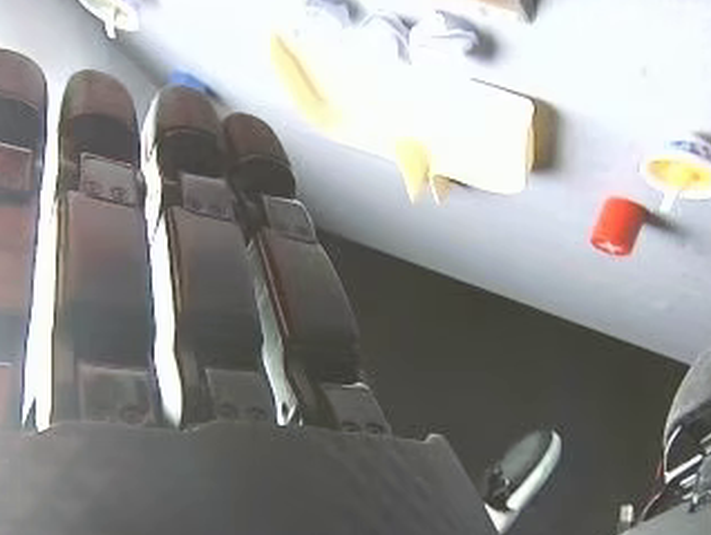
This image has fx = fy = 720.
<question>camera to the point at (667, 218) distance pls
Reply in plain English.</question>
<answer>The estimated depth of the point at (667, 218) from the camera is 495 mm.</answer>
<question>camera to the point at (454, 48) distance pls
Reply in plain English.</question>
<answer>The estimated depth of the point at (454, 48) from the camera is 397 mm.</answer>
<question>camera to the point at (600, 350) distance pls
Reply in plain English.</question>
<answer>The estimated depth of the point at (600, 350) from the camera is 970 mm.</answer>
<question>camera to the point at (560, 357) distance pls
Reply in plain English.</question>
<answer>The estimated depth of the point at (560, 357) from the camera is 961 mm.</answer>
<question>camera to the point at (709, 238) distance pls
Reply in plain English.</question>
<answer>The estimated depth of the point at (709, 238) from the camera is 495 mm.</answer>
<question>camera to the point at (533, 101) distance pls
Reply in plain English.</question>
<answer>The estimated depth of the point at (533, 101) from the camera is 431 mm.</answer>
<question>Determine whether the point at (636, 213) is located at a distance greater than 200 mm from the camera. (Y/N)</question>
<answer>Y</answer>
